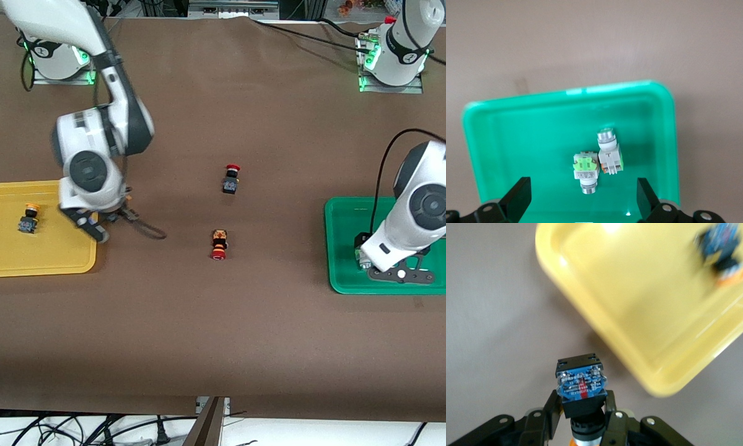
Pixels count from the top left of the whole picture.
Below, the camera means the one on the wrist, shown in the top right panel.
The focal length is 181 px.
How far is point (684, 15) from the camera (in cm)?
25.2
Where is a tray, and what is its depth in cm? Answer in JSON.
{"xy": [516, 140], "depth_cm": 32.5}
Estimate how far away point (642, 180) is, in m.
0.142
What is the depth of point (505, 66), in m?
0.304
